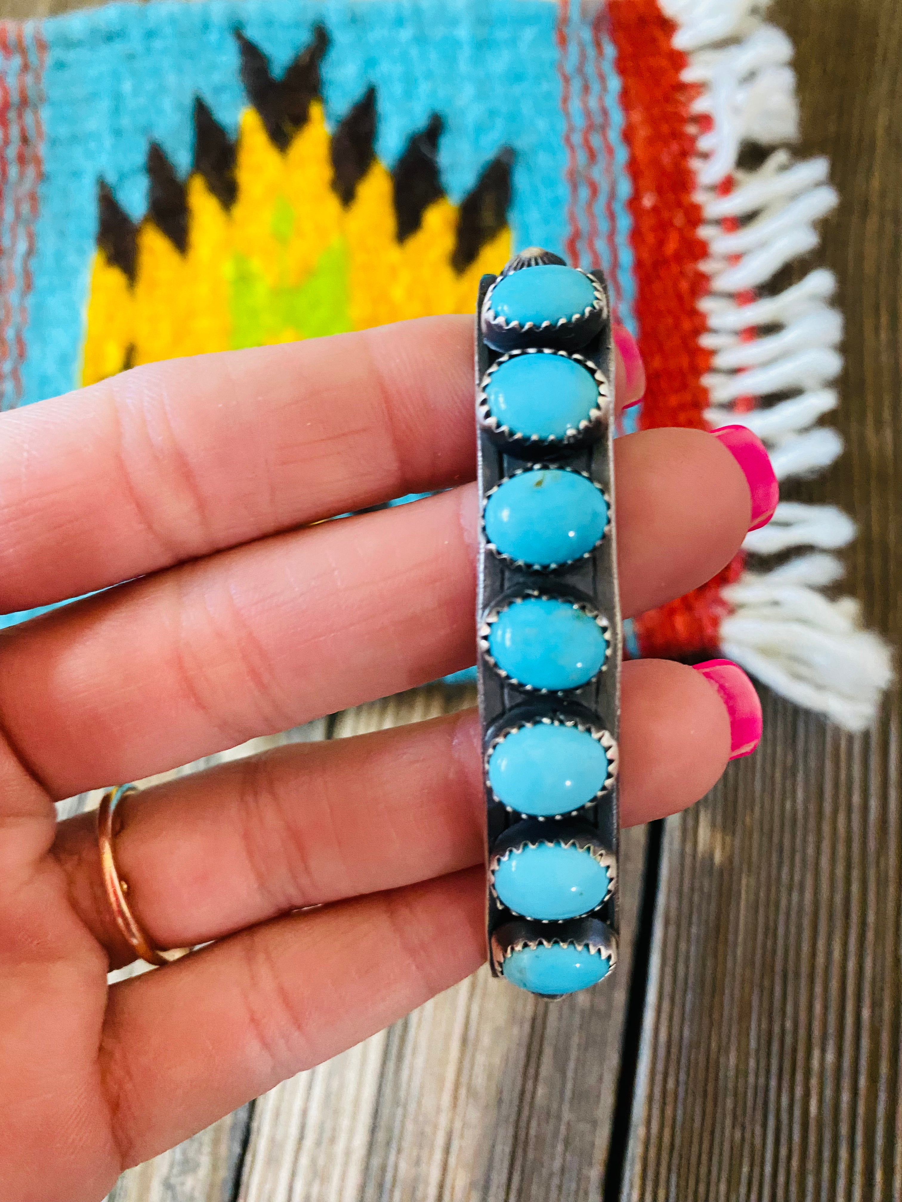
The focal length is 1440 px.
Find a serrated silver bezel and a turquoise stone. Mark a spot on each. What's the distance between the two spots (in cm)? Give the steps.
Serrated silver bezel: at (553, 438), depth ≈ 14.8 cm
Turquoise stone: at (546, 517), depth ≈ 14.7 cm
Gap in the image plane ≈ 0.8 cm
Depth gap = 14.8 - 14.7 = 0.1 cm
Total distance = sqrt(gap in the image plane^2 + depth gap^2) = sqrt(0.8^2 + 0.1^2) = 0.8 cm
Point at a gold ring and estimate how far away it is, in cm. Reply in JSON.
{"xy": [119, 884], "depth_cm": 16.5}
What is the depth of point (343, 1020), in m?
0.166
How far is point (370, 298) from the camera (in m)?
0.208
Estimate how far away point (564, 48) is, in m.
0.211
